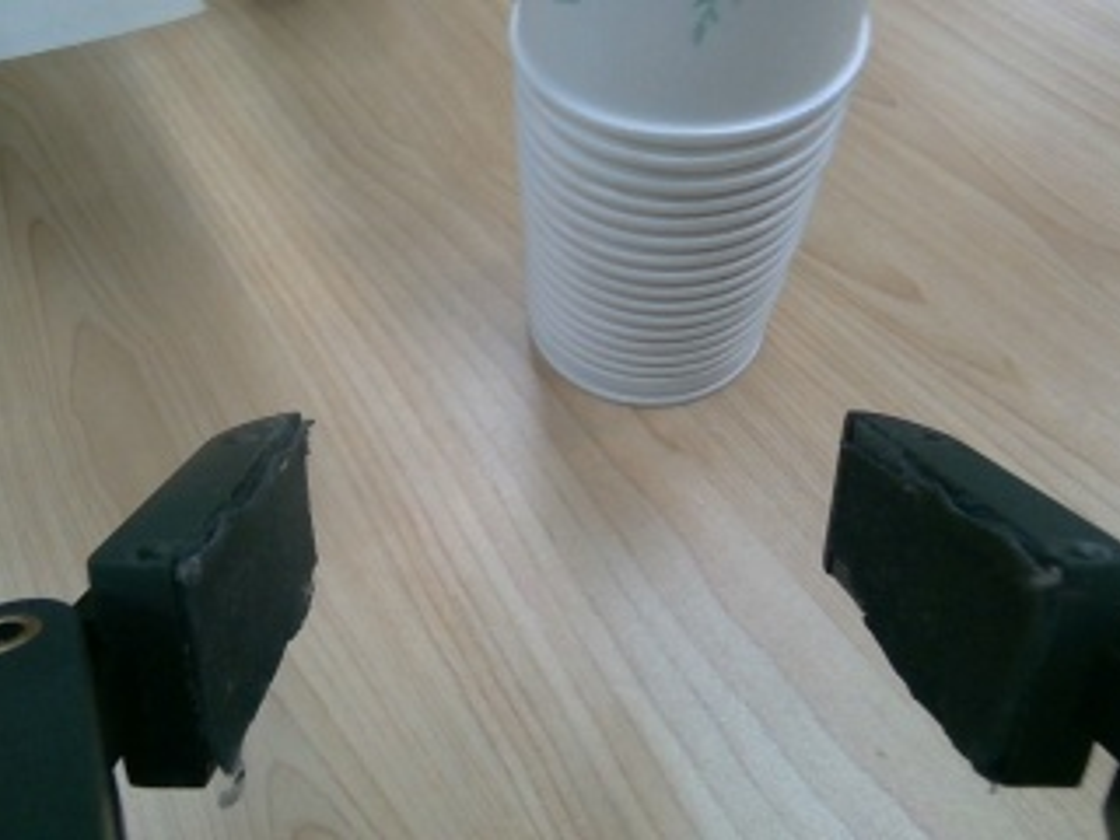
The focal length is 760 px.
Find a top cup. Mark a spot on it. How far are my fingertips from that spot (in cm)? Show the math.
Where the fingertips would meet: at (569, 463), depth ≈ 11.2 cm
Top cup: at (694, 71), depth ≈ 13.1 cm
Ahead = object depth - fingertip depth = 13.1 - 11.2 = 1.9 cm
Right of the fingertips ≈ 2.3 cm
Down from the fingertips ≈ -6.7 cm
Distance = sqrt(ahead^2 + right^2 + down^2) = sqrt(1.9^2 + 2.3^2 + (-6.7)^2) = 7.3 cm
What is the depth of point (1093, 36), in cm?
29.1
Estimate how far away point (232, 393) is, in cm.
23.1
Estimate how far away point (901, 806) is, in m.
0.16
